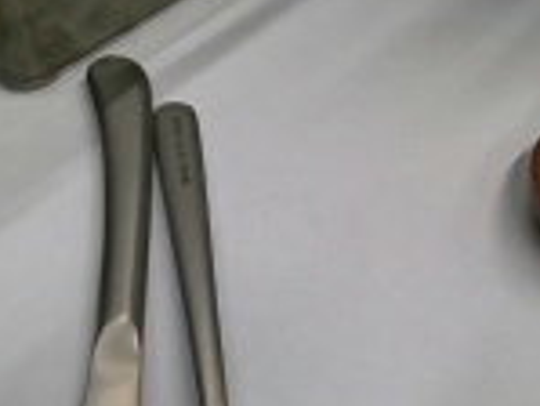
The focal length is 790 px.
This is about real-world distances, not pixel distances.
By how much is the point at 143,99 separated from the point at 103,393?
0.100m

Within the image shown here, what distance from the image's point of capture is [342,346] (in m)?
0.186

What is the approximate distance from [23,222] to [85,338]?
0.136 feet

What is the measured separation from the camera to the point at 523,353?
19.0cm

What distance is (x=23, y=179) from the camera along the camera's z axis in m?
0.216

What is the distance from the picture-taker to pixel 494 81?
10.68 inches

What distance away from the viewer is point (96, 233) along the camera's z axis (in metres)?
0.204

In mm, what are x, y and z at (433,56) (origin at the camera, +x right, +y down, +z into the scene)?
(57, -51, 279)

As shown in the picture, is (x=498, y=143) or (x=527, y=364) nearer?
(x=527, y=364)

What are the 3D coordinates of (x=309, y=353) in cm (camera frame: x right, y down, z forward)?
(0.9, 3.6, 18.4)

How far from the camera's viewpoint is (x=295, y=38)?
10.95 inches

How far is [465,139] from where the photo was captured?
247mm

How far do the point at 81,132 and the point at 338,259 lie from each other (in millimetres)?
85

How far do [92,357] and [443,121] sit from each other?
13.8 centimetres

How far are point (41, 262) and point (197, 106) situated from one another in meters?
0.075

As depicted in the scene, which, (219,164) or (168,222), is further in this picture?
(219,164)

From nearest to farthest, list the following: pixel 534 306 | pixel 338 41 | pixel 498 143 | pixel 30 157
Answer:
1. pixel 534 306
2. pixel 30 157
3. pixel 498 143
4. pixel 338 41

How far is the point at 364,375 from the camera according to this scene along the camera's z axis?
0.594 feet

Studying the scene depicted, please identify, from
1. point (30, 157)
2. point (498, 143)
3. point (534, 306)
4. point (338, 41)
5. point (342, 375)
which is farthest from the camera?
point (338, 41)

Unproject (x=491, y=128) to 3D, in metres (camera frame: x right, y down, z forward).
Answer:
(0.070, -0.023, 0.253)

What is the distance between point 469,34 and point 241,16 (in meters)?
0.083

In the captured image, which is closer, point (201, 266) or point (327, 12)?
point (201, 266)

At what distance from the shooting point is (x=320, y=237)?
0.694ft
